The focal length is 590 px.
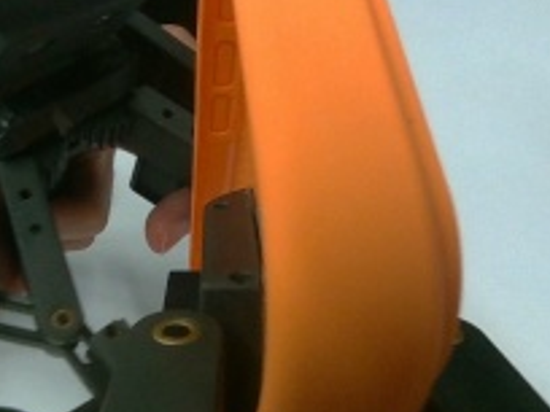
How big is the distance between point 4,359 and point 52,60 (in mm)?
188

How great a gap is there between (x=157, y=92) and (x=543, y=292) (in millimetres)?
202

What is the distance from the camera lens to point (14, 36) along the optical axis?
0.440 feet

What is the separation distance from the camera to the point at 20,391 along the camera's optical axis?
10.46 inches

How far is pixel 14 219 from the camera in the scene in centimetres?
13.9

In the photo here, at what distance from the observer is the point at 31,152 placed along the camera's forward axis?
5.89 inches

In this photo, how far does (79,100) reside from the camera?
0.508 ft

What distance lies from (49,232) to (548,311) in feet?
0.735

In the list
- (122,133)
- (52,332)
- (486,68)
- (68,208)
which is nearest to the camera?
(52,332)

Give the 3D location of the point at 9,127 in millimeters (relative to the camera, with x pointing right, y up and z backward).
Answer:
(-67, 20, -142)

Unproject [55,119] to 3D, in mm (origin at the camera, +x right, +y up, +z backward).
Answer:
(-59, 23, -152)

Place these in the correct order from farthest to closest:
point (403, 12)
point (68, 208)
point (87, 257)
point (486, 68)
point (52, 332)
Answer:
point (403, 12) > point (486, 68) > point (87, 257) > point (68, 208) > point (52, 332)

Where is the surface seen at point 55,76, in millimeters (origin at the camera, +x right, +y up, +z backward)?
(-60, 35, -154)

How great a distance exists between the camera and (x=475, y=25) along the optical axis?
1.518 ft

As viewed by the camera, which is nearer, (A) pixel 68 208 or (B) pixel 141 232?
(A) pixel 68 208

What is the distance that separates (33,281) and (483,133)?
303mm

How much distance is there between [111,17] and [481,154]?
258mm

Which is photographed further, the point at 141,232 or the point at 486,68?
the point at 486,68

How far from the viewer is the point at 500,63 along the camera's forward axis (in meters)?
0.421

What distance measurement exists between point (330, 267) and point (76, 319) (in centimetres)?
10.4

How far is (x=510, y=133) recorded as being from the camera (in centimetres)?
36.5

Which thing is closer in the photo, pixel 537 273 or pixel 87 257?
pixel 537 273

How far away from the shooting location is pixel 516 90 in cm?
39.6
